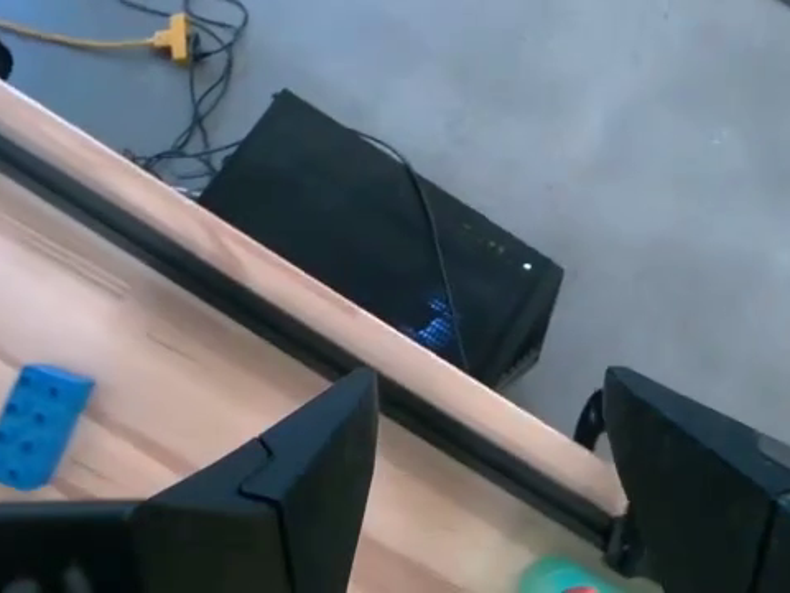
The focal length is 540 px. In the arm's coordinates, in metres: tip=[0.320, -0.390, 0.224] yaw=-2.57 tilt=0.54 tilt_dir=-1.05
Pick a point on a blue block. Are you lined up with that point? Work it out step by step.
Blue block: pixel (32, 425)
Where the gripper would land: (453, 391)
Error right in the picture ≈ -0.239 m
Error up in the picture ≈ -0.021 m
Picture right, in the arm's axes = (cos(yaw), sin(yaw)) = (cos(-2.57), sin(-2.57)) = (-0.841, -0.541)
Picture up, in the arm's axes = (-sin(yaw), cos(yaw)) = (0.541, -0.841)
Move = error right × picture right + error up × picture up = -0.239 × (-0.841, -0.541) + (-0.021) × (0.541, -0.841) = (0.190, 0.147) m
Target = tip + move = (0.320, -0.390) + (0.190, 0.147) = (0.510, -0.243) m
Length of the move = √(0.190² + 0.147²) = 0.240 m
Lined up (within 0.02 m)? 0.240 ≥ 0.02, so no
